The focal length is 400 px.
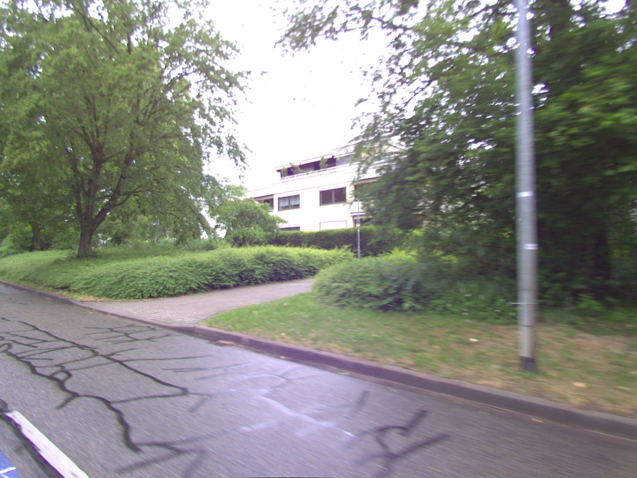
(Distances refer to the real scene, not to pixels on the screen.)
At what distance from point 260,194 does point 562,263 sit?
3457 centimetres

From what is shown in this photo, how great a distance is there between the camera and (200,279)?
13.2 meters

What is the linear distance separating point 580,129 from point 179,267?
38.0ft

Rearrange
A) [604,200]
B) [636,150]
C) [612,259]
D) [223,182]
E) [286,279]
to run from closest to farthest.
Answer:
[636,150], [604,200], [612,259], [286,279], [223,182]

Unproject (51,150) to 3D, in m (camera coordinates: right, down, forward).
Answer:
(-8.73, -2.80, 12.34)

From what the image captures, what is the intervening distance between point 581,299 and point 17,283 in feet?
69.0

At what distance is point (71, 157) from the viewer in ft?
52.2

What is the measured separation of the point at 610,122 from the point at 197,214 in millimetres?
14946

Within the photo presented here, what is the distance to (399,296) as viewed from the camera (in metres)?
7.71

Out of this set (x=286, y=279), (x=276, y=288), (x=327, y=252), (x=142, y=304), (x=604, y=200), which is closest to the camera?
(x=604, y=200)

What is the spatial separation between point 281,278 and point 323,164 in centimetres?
2018

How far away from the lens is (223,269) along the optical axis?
1380 cm

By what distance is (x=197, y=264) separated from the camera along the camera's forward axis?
13604mm

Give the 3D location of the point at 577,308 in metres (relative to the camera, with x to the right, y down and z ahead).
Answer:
(4.06, 1.05, 6.57)

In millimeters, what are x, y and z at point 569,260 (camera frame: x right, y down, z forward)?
(3991, 332, 6662)

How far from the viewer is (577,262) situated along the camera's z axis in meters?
6.79

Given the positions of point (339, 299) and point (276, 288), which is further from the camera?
point (276, 288)

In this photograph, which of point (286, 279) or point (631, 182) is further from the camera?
point (286, 279)

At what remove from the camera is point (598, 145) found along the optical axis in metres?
5.59

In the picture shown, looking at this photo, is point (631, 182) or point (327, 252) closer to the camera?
point (631, 182)

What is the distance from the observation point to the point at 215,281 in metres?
13.7

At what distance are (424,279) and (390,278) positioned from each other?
80cm

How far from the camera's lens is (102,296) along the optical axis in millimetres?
11941
